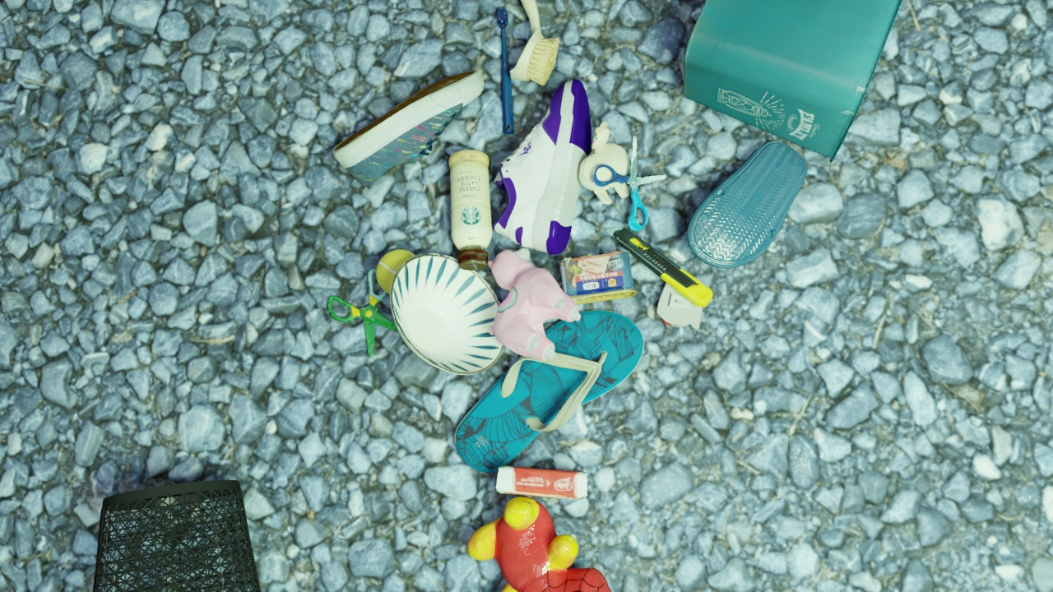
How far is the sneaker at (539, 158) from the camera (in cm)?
103.6
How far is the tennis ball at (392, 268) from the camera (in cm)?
104.0
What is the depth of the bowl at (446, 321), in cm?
100.7
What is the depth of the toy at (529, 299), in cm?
99.3
